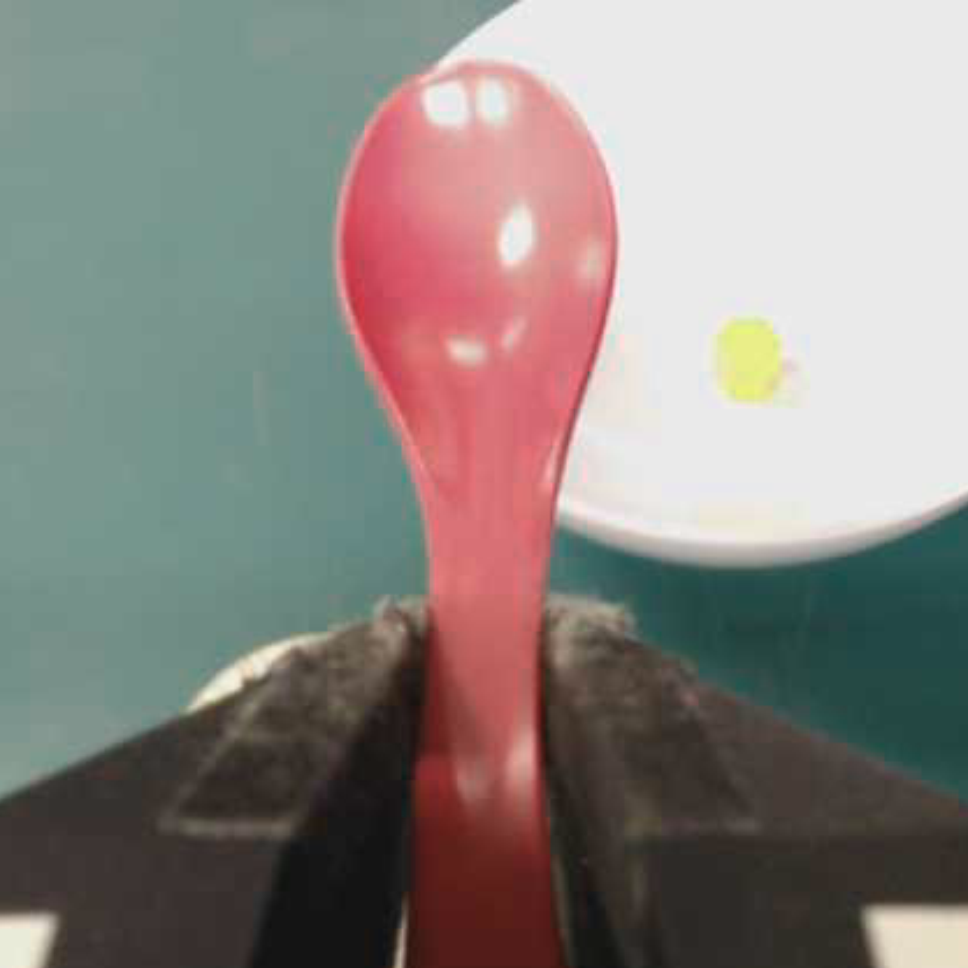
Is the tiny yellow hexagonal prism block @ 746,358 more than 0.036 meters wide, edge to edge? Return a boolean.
false

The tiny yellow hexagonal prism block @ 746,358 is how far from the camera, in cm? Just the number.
33.6

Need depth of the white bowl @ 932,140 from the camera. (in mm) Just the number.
337

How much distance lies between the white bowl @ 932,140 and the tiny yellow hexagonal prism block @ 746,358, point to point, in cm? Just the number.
6.4

